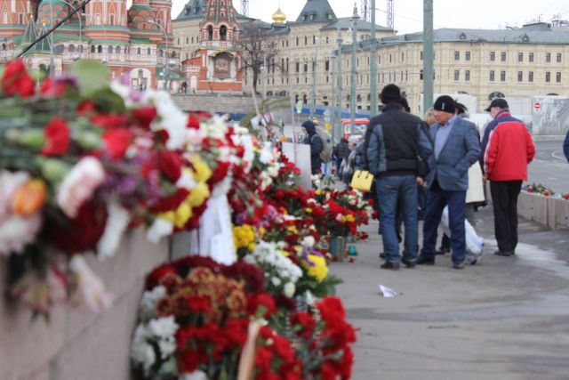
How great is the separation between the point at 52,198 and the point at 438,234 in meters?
15.5

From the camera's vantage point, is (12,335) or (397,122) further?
(397,122)

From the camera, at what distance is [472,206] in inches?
569

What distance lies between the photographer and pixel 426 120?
15352 millimetres

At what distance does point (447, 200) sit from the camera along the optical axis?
13.0 m

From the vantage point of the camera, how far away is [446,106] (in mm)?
12820

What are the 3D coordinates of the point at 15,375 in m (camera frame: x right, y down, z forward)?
(-0.79, 0.54, 3.55)

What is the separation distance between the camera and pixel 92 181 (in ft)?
9.21

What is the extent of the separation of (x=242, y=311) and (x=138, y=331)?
447 mm

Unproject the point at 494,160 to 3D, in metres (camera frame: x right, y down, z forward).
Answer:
(2.47, -0.34, 14.23)

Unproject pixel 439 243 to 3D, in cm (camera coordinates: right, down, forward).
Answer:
(213, 73, 1664)

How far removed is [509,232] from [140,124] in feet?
36.7

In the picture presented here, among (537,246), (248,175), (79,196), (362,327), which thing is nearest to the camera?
(79,196)

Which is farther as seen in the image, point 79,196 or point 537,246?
point 537,246

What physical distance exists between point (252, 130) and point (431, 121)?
168 inches

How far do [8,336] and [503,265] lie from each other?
1042cm

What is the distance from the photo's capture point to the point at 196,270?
537cm

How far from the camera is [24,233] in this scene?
9.67 feet

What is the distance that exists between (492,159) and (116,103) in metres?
11.0

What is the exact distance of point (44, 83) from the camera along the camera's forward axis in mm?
3854

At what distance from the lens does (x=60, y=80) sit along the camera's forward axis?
3.53 m

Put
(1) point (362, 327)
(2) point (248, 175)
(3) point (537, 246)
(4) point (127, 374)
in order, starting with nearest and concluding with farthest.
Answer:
(4) point (127, 374), (2) point (248, 175), (1) point (362, 327), (3) point (537, 246)

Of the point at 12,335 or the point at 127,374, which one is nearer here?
the point at 12,335
